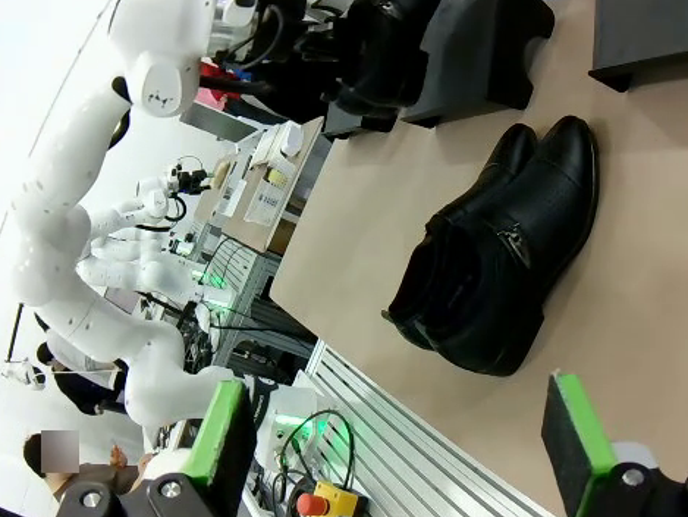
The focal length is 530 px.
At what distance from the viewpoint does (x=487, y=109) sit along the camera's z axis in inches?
26.17

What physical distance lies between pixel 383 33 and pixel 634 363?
1.521ft

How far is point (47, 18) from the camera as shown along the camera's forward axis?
169.16 inches

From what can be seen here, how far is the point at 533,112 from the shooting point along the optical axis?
0.606m

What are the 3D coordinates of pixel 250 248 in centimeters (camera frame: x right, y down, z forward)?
(-41.5, -4.1, 232.3)

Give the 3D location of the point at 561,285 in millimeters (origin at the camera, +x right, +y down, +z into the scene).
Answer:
(202, 26, 467)

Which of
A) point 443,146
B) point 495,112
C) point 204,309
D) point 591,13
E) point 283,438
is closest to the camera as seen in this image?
point 591,13

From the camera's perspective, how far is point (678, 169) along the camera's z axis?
384 millimetres

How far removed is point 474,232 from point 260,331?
71.76 inches

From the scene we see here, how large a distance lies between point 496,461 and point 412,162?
0.528 meters

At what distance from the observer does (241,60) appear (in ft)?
2.013

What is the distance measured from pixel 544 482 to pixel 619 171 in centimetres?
29.0

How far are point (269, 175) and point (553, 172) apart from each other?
202.8 centimetres

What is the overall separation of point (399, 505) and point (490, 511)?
193 mm

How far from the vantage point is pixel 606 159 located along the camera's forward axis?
1.532 feet

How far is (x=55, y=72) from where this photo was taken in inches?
175.53

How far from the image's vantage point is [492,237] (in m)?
0.450

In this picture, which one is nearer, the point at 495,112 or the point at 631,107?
the point at 631,107

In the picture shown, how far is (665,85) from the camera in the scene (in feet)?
1.383

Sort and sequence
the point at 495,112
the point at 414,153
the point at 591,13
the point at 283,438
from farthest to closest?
the point at 283,438, the point at 414,153, the point at 495,112, the point at 591,13

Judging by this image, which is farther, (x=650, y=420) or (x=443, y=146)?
(x=443, y=146)

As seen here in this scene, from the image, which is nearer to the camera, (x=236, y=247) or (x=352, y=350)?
(x=352, y=350)

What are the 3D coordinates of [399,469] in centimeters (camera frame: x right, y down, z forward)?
(8.5, 33.6, 79.9)
